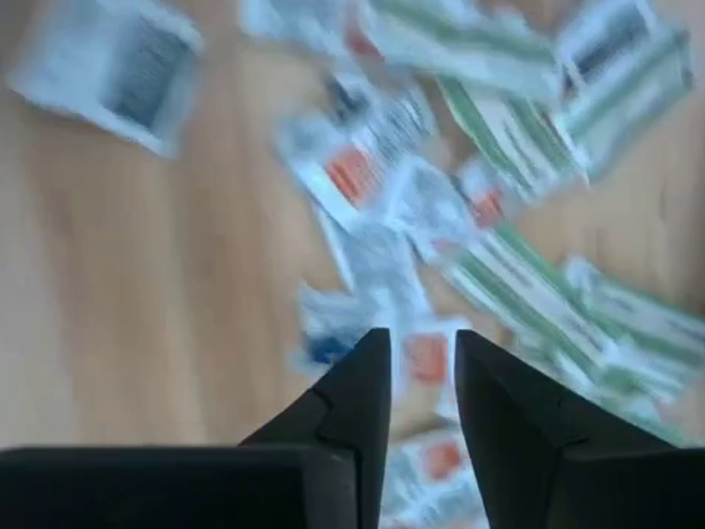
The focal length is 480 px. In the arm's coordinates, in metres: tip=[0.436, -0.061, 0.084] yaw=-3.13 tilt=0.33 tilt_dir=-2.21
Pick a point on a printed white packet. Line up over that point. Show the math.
Printed white packet: at (107, 68)
Spot straight below the gripper: (358, 288)
Error right in the image ≈ -0.091 m
Error up in the image ≈ 0.081 m
Image right, in the arm's axes = (cos(yaw), sin(yaw)) = (cos(-3.13), sin(-3.13)) = (-1.000, -0.012)
Image up, in the arm's axes = (-sin(yaw), cos(yaw)) = (0.012, -1.000)
Move = error right * image right + error up * image up = -0.091 * (-1.000, -0.012) + 0.081 * (0.012, -1.000) = (0.092, -0.080) m
New position = tip + move = (0.436, -0.061) + (0.092, -0.080) = (0.528, -0.141) m
Length of the move = sqrt(0.092^2 + (-0.080)^2) = 0.122 m
Lined up before moving (within 0.02 m)? 0.122 >= 0.02, so no
